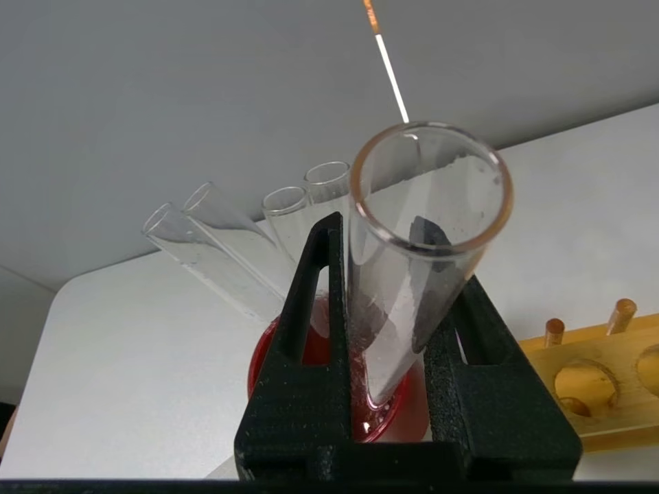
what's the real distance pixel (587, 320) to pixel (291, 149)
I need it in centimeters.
~23.3 cm
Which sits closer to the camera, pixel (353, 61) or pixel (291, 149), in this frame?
Pixel (353, 61)
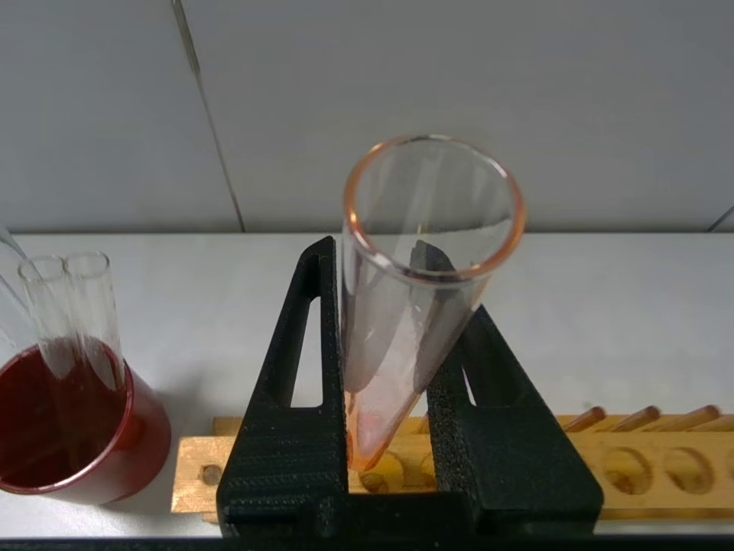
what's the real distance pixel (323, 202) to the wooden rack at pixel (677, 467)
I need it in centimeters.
~27.8 cm
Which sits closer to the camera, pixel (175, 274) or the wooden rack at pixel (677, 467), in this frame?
The wooden rack at pixel (677, 467)
